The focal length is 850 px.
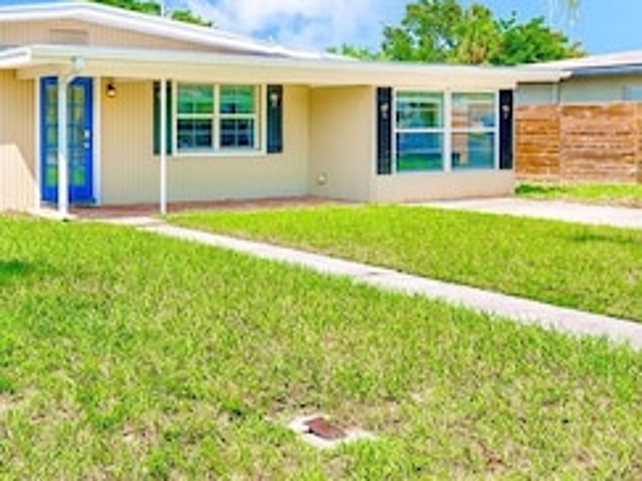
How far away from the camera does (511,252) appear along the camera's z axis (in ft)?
34.7

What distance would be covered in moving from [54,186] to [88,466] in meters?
11.0

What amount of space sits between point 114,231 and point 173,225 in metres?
1.39

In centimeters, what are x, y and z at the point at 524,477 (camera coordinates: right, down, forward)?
(83, 99, 404)

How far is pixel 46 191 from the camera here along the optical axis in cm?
1414

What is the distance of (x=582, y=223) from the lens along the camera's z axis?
13.9 m

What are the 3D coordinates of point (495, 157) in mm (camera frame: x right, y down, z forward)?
(3423, -1760, 18202)

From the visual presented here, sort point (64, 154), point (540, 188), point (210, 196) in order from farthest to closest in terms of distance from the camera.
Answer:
point (540, 188) → point (210, 196) → point (64, 154)

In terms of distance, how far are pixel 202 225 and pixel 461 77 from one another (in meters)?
7.17

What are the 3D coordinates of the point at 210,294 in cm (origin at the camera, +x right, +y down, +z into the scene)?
(-96, 45, 727)

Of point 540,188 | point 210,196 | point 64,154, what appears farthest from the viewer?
point 540,188

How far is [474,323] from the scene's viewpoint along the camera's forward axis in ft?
22.1

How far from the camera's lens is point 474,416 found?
4.77 metres

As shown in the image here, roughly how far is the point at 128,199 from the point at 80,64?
324 cm

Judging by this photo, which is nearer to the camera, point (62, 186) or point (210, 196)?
point (62, 186)

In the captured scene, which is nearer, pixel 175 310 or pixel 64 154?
pixel 175 310

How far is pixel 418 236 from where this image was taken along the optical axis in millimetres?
11547

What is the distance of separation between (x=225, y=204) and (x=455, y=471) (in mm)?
11493

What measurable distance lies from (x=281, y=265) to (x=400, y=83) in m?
8.22

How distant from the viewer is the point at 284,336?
6.08 meters

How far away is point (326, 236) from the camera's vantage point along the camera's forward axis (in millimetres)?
11249

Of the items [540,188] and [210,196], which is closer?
[210,196]

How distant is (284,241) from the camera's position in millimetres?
10889
